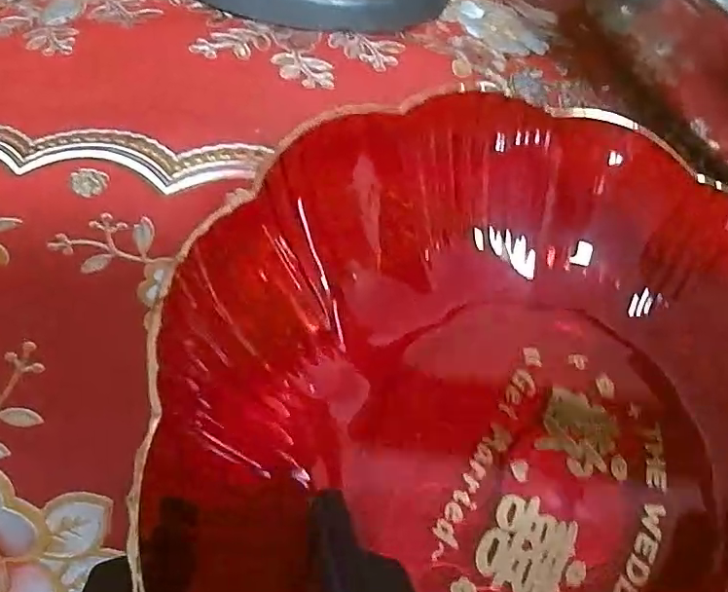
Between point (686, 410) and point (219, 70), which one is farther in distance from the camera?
point (219, 70)

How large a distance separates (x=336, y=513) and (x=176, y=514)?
0.097 ft

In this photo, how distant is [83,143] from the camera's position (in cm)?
17.5

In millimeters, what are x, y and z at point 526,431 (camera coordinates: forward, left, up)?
(152, -44, -34)

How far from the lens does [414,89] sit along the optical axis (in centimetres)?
22.6

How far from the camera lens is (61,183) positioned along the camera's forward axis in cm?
16.5

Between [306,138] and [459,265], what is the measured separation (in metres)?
0.06

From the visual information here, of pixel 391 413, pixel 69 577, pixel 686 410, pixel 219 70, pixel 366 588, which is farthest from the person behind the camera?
pixel 219 70

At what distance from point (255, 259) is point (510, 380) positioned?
7.7 centimetres

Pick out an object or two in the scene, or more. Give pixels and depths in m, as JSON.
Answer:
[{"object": "red scalloped plate", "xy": [469, 321], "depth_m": 0.164}]

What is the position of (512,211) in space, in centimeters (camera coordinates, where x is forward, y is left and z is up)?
(16.6, -4.3, 2.4)

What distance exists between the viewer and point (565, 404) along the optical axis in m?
0.16

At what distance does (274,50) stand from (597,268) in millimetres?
144

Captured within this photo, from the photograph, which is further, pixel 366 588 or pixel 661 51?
pixel 661 51

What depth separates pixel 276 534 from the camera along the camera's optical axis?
0.371 feet

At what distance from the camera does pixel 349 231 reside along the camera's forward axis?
144 millimetres

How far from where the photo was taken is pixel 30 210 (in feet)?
0.52

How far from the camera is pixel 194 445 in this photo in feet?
0.34
